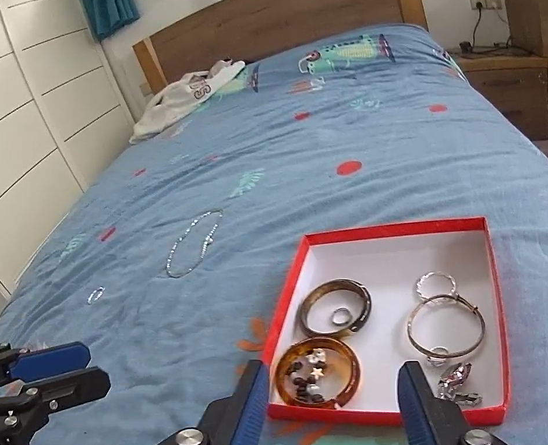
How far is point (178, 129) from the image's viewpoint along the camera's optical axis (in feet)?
4.57

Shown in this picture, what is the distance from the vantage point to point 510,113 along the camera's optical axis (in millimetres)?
1326

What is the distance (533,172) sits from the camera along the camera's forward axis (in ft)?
1.37

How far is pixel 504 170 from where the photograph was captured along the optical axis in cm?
43.6

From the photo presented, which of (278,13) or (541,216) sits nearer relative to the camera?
(541,216)

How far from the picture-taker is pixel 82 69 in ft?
5.85

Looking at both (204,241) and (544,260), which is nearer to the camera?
(544,260)

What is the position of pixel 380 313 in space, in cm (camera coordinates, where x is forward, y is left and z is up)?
(32.5, -10.1, -8.6)

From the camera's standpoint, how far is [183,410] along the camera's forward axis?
0.32 metres

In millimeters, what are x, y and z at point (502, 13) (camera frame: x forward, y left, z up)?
(1367, -1105, 1165)

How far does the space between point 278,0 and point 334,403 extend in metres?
1.86

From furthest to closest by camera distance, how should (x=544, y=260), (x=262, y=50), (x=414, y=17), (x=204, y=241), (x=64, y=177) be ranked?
(x=262, y=50) > (x=64, y=177) > (x=414, y=17) > (x=204, y=241) > (x=544, y=260)

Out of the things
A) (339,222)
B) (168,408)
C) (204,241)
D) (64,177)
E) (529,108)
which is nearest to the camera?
(168,408)

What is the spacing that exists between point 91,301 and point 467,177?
63.4 centimetres

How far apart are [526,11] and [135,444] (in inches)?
77.20

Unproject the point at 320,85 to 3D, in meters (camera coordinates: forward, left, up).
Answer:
(1.164, -0.143, 0.473)

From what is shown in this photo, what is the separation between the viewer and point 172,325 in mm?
428

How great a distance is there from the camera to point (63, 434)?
35.3 centimetres

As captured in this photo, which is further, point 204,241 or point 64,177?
point 64,177

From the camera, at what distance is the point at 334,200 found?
516 millimetres

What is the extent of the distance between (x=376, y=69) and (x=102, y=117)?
158.9 centimetres

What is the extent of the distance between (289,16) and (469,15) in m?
0.92

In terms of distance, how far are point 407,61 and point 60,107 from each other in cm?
167.0
